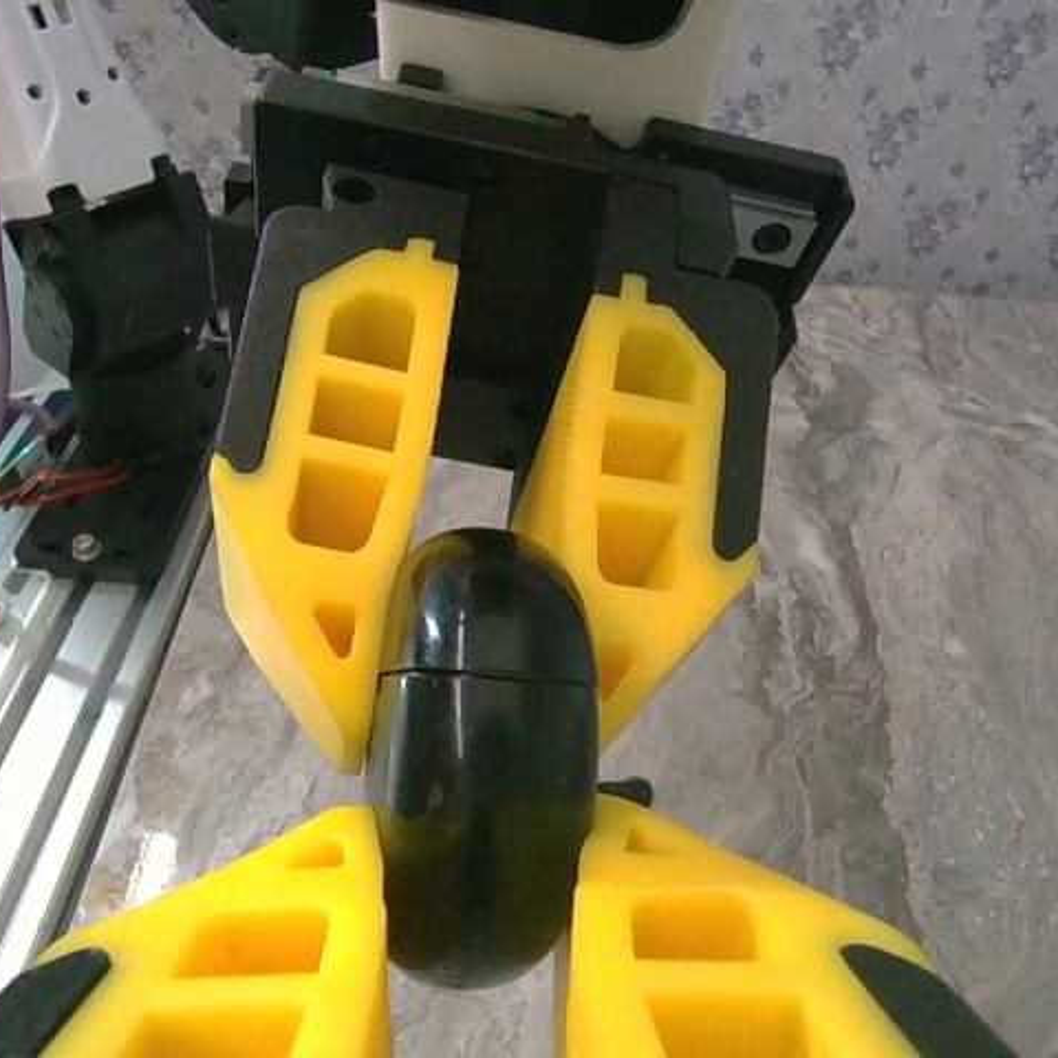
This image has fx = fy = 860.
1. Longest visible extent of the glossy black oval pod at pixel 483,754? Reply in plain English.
The longest side of the glossy black oval pod at pixel 483,754 is approximately 45 millimeters.
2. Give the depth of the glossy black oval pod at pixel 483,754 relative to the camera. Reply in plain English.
The distance from the camera to the glossy black oval pod at pixel 483,754 is 80 millimeters.
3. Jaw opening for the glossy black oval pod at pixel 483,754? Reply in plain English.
The glossy black oval pod at pixel 483,754 is roughly 23 millimeters across.
